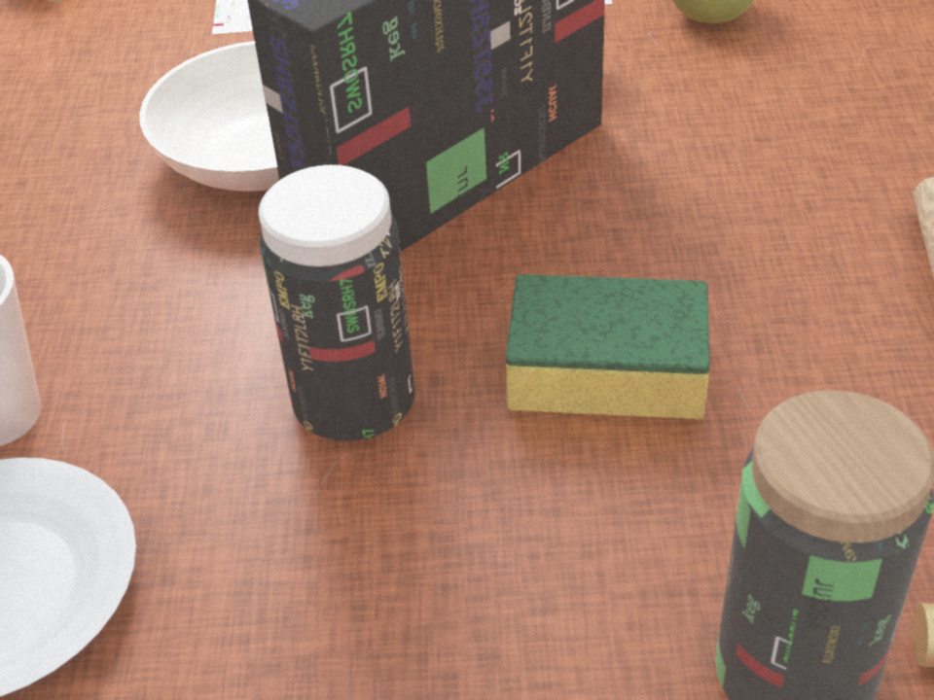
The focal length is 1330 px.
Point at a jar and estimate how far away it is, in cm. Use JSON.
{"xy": [823, 548], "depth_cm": 46.6}
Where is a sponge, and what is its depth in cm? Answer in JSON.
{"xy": [608, 346], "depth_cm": 67.1}
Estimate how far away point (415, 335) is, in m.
0.741
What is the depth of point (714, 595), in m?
0.608
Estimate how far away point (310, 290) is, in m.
0.608
